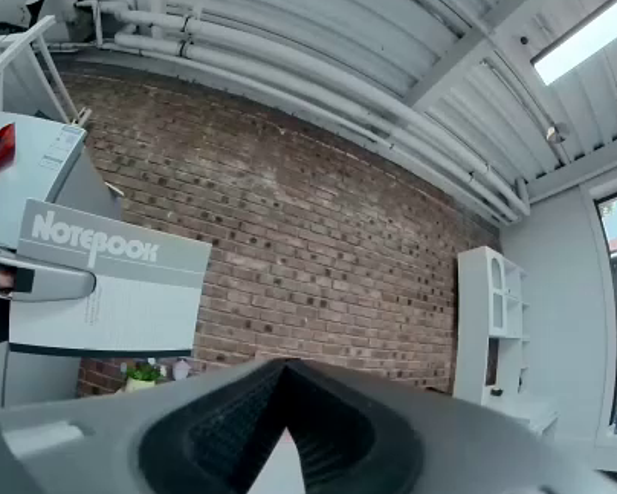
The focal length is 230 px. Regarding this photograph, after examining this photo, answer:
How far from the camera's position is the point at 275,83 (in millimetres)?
1206

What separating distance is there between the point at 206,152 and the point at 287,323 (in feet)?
3.361

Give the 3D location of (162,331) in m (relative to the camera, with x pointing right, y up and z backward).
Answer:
(-0.153, -0.090, -0.209)

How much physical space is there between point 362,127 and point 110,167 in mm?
1559

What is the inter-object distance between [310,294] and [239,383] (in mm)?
1145

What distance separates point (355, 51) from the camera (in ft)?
4.224

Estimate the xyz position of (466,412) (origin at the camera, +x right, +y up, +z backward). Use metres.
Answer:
(0.051, -0.052, -0.058)

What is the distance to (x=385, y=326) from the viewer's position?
1359 mm

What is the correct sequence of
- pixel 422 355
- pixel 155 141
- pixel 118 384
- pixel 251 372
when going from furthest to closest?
1. pixel 422 355
2. pixel 155 141
3. pixel 118 384
4. pixel 251 372

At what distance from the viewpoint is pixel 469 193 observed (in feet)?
6.334

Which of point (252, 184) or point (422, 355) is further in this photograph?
point (422, 355)

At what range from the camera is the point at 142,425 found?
0.144ft

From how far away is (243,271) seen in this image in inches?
42.94

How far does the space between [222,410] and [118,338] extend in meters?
0.202

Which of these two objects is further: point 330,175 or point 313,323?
point 330,175

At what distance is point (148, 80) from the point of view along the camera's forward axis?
110.1 centimetres

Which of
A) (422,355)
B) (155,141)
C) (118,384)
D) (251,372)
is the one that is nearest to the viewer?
(251,372)

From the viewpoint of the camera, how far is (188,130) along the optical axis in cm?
114.1

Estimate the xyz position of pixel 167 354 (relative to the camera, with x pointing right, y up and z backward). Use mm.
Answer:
(-154, -120, -215)

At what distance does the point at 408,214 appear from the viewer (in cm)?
169.2

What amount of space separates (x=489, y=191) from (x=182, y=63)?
258.4 cm

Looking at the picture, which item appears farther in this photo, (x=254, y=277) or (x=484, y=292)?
(x=484, y=292)

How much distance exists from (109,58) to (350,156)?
1.914 m
